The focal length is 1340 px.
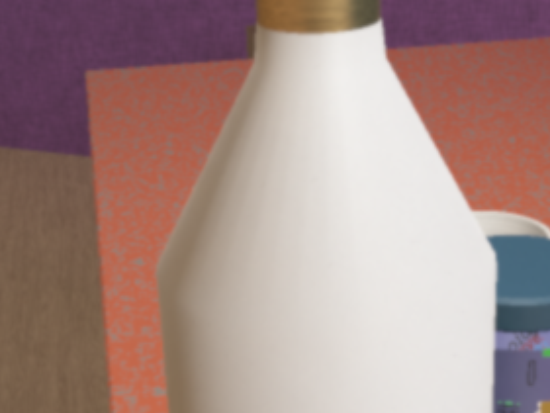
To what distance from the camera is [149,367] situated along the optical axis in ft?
2.633

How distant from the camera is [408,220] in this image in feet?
1.034

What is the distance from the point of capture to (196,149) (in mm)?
1193

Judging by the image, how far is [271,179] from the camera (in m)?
0.315

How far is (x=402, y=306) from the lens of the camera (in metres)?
0.310
